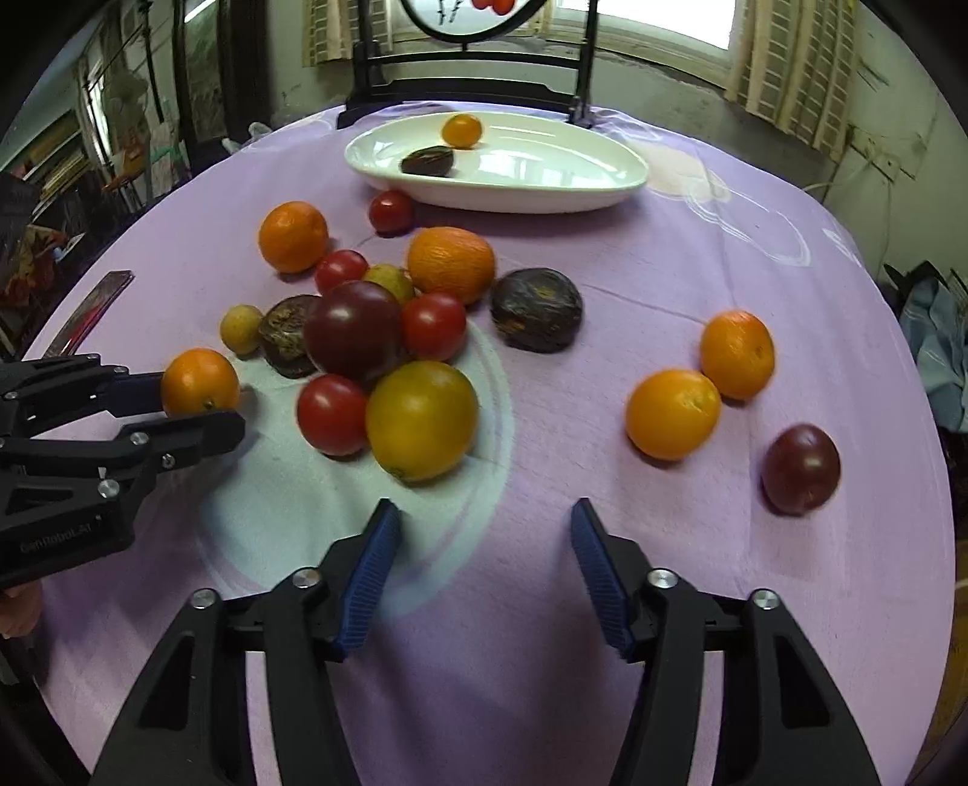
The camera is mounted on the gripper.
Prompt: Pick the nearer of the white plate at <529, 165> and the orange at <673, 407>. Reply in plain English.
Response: Measured from the camera, the closer of the white plate at <529, 165> and the orange at <673, 407> is the orange.

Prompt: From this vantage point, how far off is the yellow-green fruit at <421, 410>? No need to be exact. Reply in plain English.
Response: Measured from the camera, the yellow-green fruit at <421, 410> is 11 cm away.

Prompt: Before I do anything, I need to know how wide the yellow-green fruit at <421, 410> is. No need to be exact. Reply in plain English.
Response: The true width of the yellow-green fruit at <421, 410> is 4 cm.

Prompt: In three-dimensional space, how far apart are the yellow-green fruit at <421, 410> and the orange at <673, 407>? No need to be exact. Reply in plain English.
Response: The actual distance between the yellow-green fruit at <421, 410> and the orange at <673, 407> is close to 8 cm.

